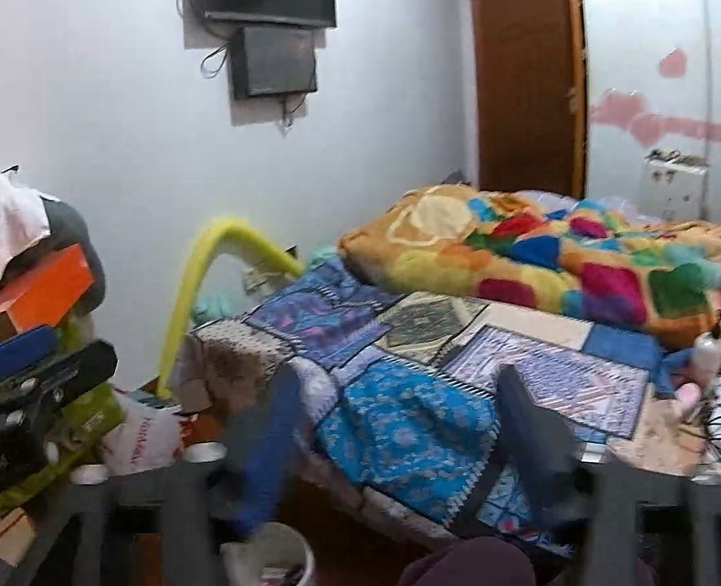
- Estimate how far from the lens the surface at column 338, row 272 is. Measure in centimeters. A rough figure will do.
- Its depth is about 107 cm.
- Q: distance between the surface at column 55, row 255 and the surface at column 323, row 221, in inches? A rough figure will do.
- Roughly 54 in.
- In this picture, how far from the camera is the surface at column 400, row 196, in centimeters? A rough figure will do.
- That's 245 cm.
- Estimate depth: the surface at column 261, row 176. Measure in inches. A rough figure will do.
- Estimated at 62 in.
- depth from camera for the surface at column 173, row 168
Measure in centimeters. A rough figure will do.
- About 124 cm.
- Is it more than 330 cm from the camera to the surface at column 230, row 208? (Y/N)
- N
